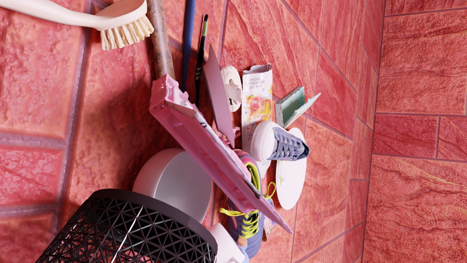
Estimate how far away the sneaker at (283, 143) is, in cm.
73.7
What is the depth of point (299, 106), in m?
0.897
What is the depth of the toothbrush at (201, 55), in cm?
57.2
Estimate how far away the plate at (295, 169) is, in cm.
94.4
